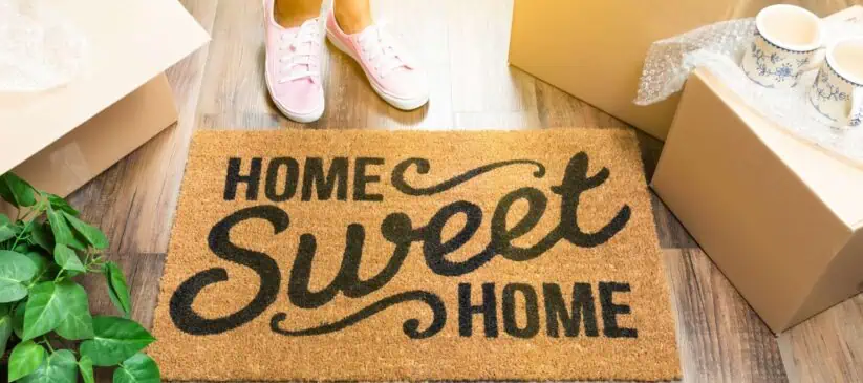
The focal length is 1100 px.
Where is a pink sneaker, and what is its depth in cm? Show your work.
Location: (383, 64)
Endpoints: (327, 15), (425, 103)
Apparent size = √((425 − 327)² + (103 − 15)²) = 132 px
True size ≈ 19.0 cm
Distance from the camera = focal length × true size / apparent size = 1100 × 19.0 / 132 = 158.3 cm
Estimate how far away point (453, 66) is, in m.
1.65
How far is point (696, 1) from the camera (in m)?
1.37
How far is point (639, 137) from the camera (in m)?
1.55
